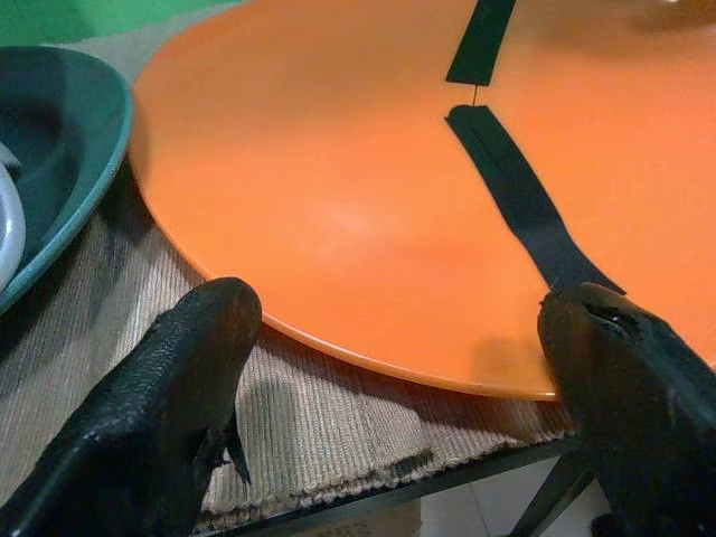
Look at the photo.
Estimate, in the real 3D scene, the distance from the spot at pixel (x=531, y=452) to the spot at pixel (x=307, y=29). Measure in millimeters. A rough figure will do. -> 215 millimeters
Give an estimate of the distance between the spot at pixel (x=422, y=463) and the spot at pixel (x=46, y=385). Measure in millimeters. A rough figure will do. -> 104 millimeters
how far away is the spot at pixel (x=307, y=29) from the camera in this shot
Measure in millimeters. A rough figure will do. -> 228 millimeters
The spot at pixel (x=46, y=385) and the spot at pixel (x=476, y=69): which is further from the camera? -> the spot at pixel (x=476, y=69)
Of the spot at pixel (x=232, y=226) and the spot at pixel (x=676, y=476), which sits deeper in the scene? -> the spot at pixel (x=232, y=226)
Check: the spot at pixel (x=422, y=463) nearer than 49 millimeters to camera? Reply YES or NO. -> NO
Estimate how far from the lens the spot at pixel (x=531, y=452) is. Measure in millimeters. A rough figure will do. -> 107 millimeters
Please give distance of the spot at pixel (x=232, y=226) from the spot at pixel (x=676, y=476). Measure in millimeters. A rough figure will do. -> 124 millimeters
